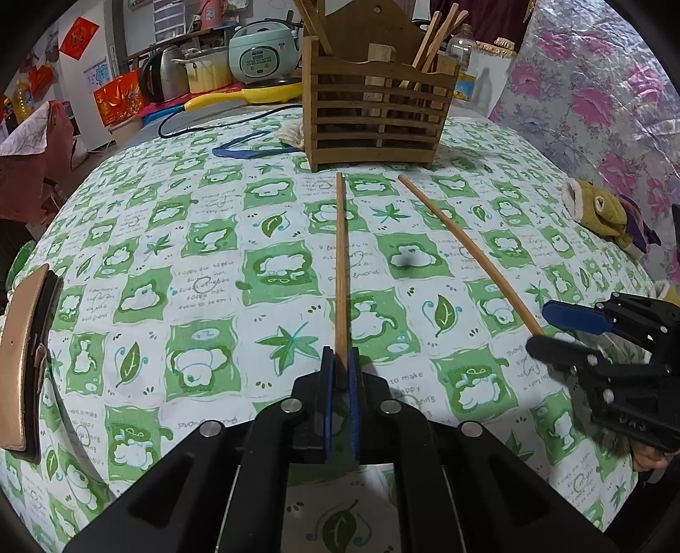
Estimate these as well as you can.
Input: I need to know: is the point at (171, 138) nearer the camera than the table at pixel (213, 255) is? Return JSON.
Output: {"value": false}
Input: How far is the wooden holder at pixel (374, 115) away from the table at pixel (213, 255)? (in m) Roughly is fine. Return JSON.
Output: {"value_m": 0.19}
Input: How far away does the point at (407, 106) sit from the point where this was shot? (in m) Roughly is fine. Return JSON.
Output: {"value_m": 0.20}
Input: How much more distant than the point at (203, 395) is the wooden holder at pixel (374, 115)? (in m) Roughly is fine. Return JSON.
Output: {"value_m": 0.10}
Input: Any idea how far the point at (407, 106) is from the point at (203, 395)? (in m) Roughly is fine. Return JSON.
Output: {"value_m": 0.27}
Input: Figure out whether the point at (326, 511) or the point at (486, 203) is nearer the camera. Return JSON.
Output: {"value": "point at (326, 511)"}
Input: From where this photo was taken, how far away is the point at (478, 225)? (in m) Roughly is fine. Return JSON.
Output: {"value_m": 0.20}
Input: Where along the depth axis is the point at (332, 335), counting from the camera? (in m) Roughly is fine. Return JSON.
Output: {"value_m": 0.13}
